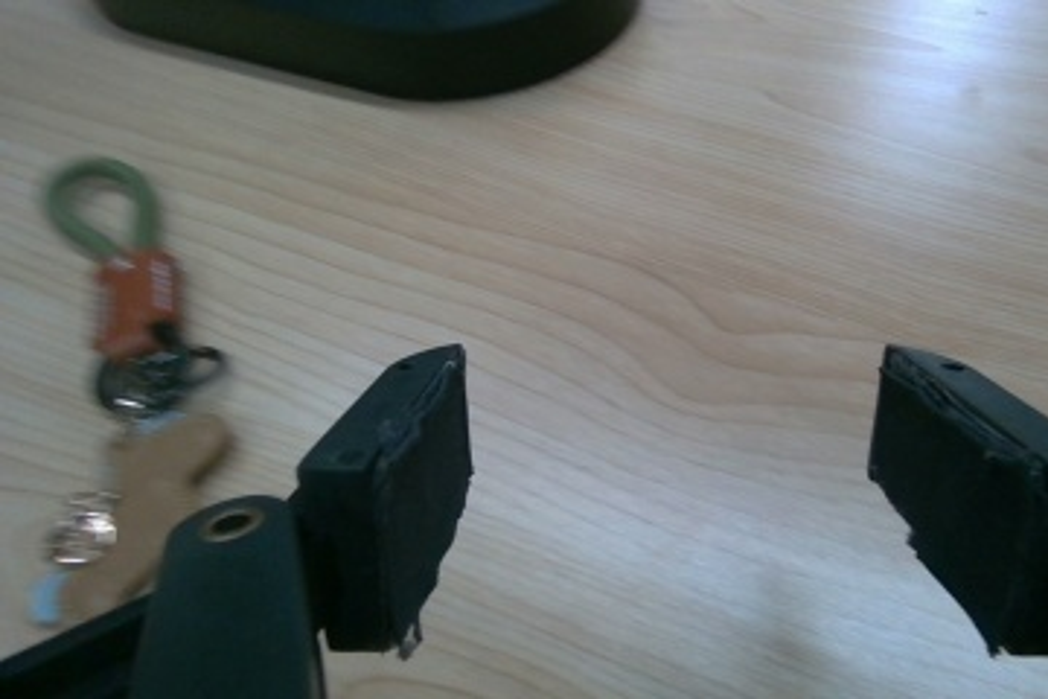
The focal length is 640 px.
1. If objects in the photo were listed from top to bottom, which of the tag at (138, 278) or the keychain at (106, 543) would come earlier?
the tag
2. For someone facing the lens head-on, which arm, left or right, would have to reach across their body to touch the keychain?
left
